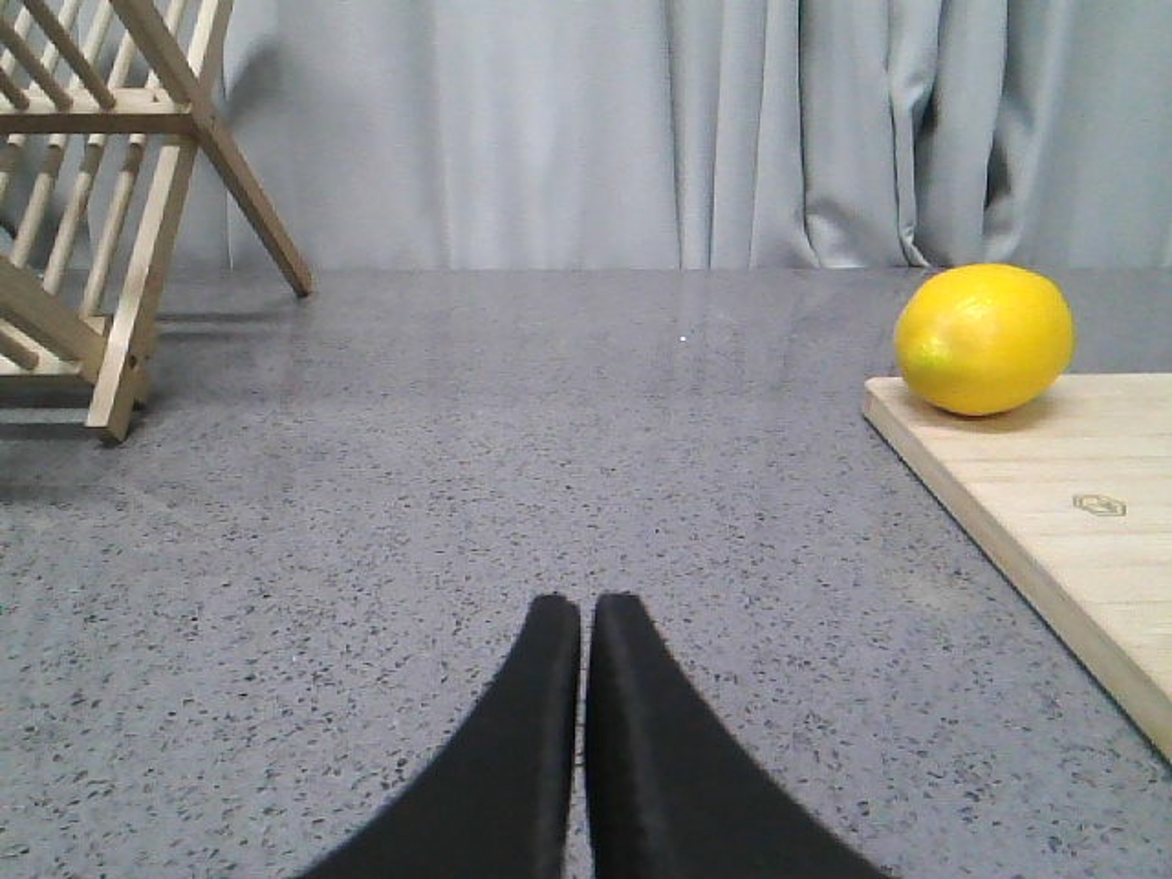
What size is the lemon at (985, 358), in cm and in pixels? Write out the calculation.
Real size ≈ 6.5 cm
Endpoints: (985, 264), (985, 416)
Apparent size = 416 − 264 = 152 px
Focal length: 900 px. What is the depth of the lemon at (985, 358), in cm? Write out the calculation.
Distance = focal length × real size / apparent size = 900 × 6.5 / 152 = 38.5 cm
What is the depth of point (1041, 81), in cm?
70.7
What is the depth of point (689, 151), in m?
0.735
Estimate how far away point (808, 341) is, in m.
0.568
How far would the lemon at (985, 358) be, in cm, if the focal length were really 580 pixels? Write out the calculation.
Distance = focal length × real size / apparent size = 580 × 6.5 / 152 = 24.8 cm
